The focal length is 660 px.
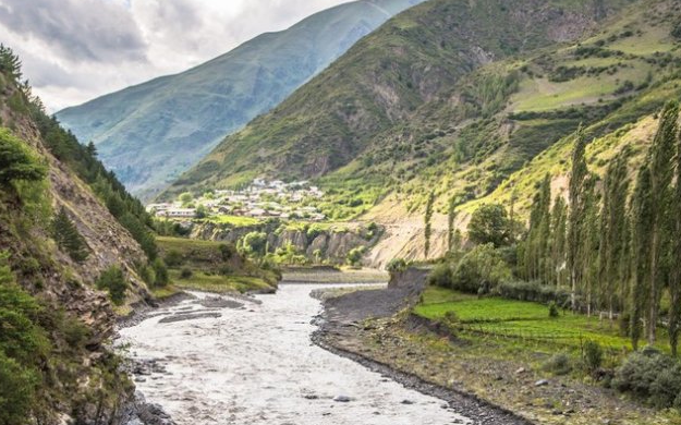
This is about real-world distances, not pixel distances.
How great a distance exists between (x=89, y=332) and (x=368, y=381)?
24.2 metres

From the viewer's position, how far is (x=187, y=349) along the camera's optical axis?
62803 millimetres

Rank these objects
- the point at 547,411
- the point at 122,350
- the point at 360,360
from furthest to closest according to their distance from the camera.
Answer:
the point at 360,360
the point at 122,350
the point at 547,411

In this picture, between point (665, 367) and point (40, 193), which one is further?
point (40, 193)

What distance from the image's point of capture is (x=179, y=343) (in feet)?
216

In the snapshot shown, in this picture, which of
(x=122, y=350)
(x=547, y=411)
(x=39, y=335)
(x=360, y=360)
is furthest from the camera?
(x=360, y=360)

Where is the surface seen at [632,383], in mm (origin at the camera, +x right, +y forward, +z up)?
(18238, 41991, -10690)

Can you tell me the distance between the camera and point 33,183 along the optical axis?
156ft

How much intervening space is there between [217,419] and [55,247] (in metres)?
39.1

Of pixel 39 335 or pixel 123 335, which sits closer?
pixel 39 335

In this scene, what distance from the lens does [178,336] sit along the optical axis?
233 feet

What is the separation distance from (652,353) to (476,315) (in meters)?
33.8

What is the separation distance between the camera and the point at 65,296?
39107mm

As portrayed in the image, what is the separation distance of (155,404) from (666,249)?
38.7 meters

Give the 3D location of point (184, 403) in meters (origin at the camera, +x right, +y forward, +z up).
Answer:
(-9.93, 41.28, -12.18)

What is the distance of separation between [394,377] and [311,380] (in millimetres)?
7288

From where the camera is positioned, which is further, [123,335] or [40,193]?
[123,335]

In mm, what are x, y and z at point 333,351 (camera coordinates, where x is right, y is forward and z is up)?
(-700, 67504, -14282)

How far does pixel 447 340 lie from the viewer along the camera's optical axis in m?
67.2

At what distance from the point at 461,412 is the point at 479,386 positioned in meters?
6.98

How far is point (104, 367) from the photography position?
35379 millimetres

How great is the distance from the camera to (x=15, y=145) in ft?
135

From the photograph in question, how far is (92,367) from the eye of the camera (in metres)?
34.1
